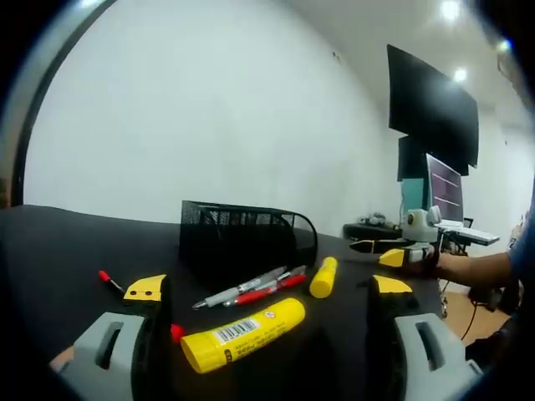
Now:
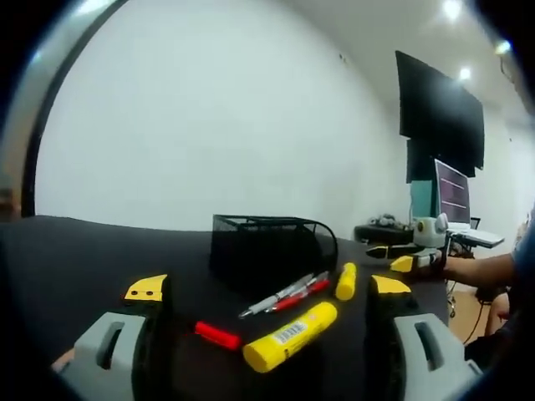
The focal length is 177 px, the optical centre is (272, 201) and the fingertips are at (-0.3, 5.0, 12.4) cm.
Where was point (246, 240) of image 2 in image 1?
[215, 228]
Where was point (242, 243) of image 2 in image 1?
[210, 232]
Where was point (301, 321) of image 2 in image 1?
[254, 318]
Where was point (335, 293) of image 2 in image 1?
[309, 289]
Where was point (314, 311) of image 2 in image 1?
[275, 307]
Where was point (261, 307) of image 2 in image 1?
[219, 299]
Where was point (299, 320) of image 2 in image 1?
[252, 317]
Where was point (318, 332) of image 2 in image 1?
[280, 331]
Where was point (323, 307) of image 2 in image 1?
[287, 304]
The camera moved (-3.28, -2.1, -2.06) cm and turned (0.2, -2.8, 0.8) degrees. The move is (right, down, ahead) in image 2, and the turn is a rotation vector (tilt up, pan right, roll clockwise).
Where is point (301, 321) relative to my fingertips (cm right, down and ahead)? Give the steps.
Match in image 1: (254, 318)
Lens distortion: too large to triangulate
Depth by eye ~ 13.5 cm
Right of the camera ~ 2.7 cm
Down from the camera ~ 11.1 cm
Offset = (right, down, depth) - fingertips = (2.7, 11.1, 13.5) - (-0.3, 5.0, 12.4) = (3.0, 6.1, 1.1) cm
Between the fingers? no
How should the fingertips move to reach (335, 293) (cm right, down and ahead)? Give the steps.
Match in image 1: (309, 289)
Lens distortion: too large to triangulate
Depth by eye ~ 22.4 cm
Right of the camera ~ 9.4 cm
Down from the camera ~ 13.6 cm
Offset = (right, down, depth) - fingertips = (9.4, 13.6, 22.4) - (-0.3, 5.0, 12.4) = (9.7, 8.6, 10.0) cm
Between the fingers? no
